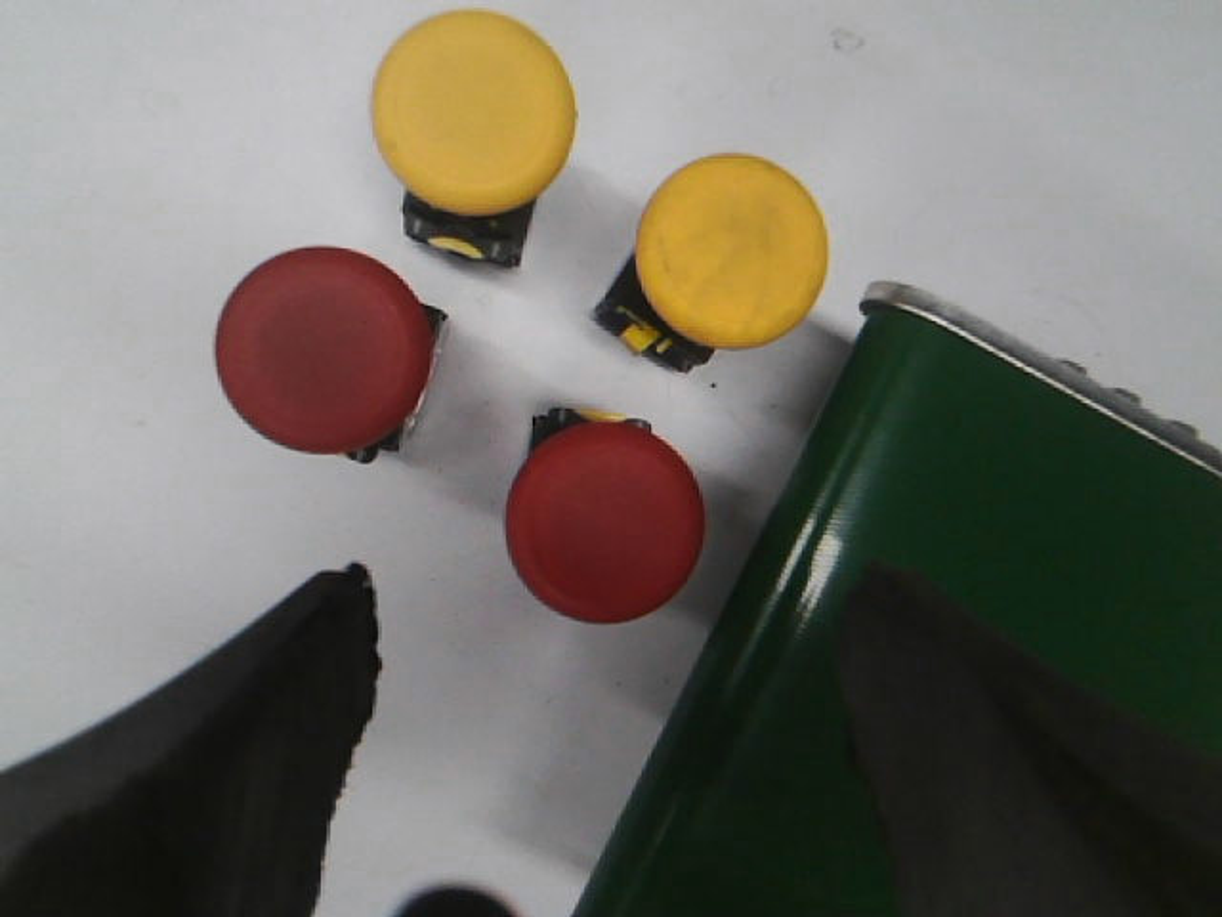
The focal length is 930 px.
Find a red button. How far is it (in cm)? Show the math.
Position in the image: (325, 339)
Endpoints: (216, 350), (432, 350)
Apparent span = 432 - 216 = 216 px
True span ≈ 3.8 cm
Distance = focal length · true span / apparent span = 930 · 3.8 / 216 = 16.4 cm
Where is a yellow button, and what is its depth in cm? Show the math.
Position in the image: (472, 94)
Endpoints: (373, 112), (575, 112)
Apparent span = 575 - 373 = 202 px
True span ≈ 3.8 cm
Distance = focal length · true span / apparent span = 930 · 3.8 / 202 = 17.5 cm
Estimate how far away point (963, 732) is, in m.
0.091
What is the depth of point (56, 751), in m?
0.074
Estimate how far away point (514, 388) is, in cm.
24.9
